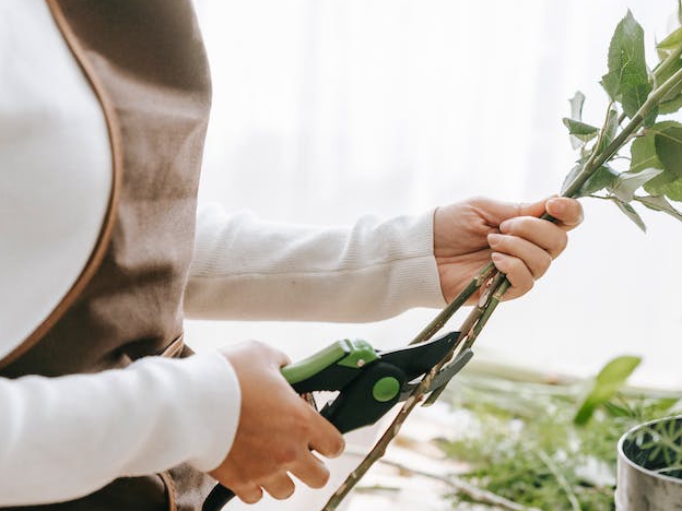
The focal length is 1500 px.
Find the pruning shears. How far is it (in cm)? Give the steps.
Location: (363, 384)
Opposite edges: (203, 502), (459, 332)
Size in pixels = √((459 − 203)² + (502 − 332)²) = 307 px
Real size ≈ 19.9 cm
Distance = focal length × real size ÷ size in pixels = 1500 × 19.9 ÷ 307 = 97.2 cm
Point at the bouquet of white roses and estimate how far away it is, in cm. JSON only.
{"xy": [638, 93], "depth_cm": 99.9}
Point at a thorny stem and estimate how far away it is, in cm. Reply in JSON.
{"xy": [503, 283], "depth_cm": 106.8}
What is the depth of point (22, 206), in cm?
89.4
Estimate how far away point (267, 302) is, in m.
1.174
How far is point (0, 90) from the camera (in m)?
0.879
